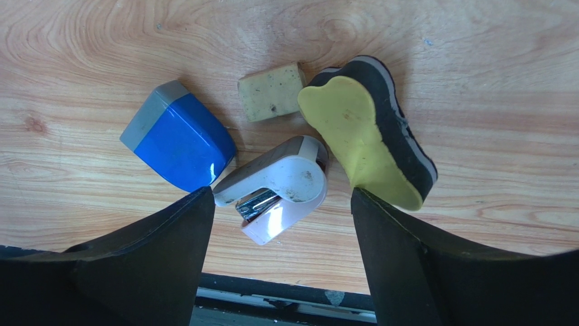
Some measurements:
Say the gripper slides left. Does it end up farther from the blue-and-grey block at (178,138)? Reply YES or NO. NO
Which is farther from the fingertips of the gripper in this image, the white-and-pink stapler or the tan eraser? the tan eraser
